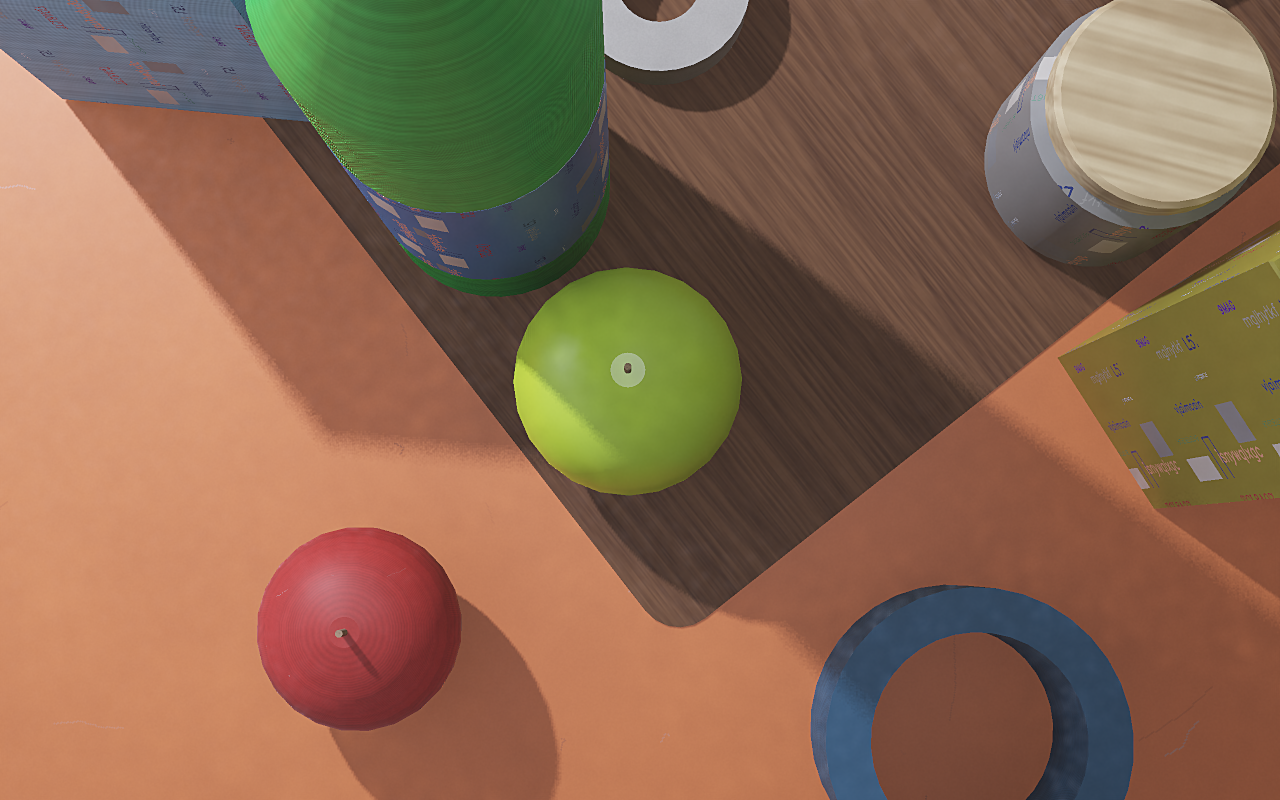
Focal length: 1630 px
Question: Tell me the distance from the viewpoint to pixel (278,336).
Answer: I'd say 627mm.

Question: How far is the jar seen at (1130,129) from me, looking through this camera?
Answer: It's roughly 537mm from the lens.

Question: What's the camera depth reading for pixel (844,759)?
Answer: About 567mm from the camera.

